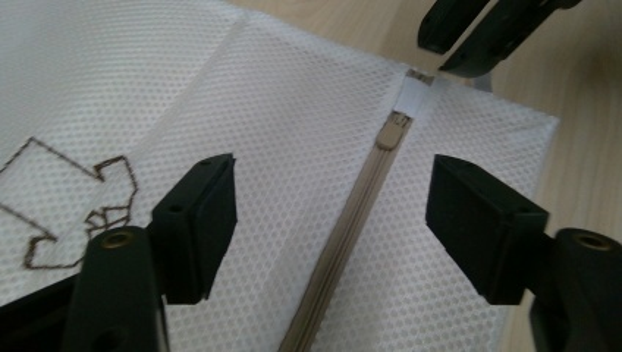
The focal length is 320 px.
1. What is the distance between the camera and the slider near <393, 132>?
It's about 17.8 centimeters away.
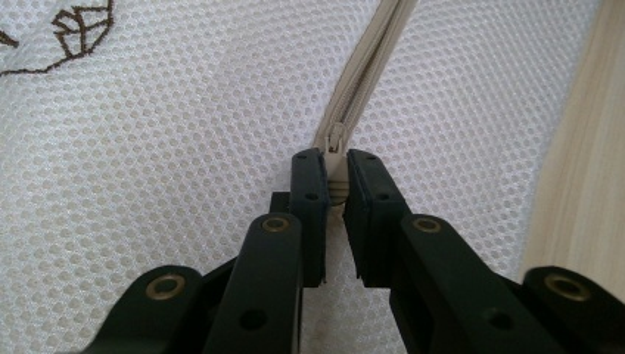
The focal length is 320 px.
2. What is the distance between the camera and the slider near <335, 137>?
It's about 11.8 centimeters away.
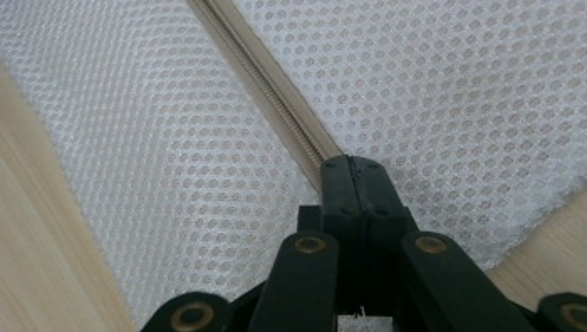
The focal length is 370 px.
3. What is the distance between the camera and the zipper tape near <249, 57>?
It's about 13.0 centimeters away.
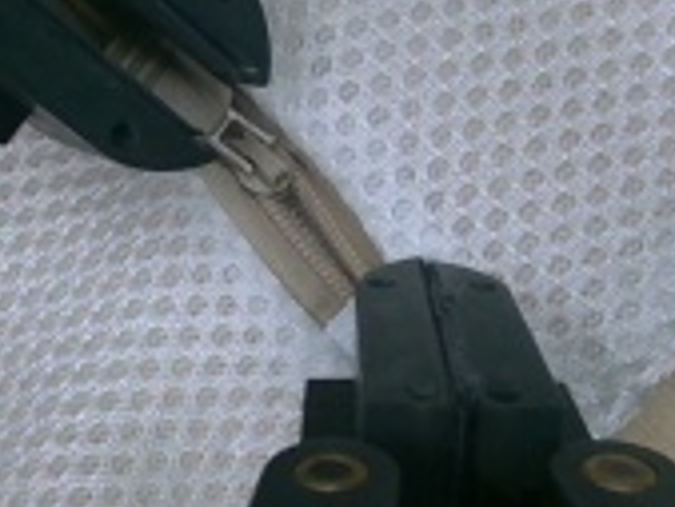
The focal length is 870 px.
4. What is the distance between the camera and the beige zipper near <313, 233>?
It's about 10.4 centimeters away.
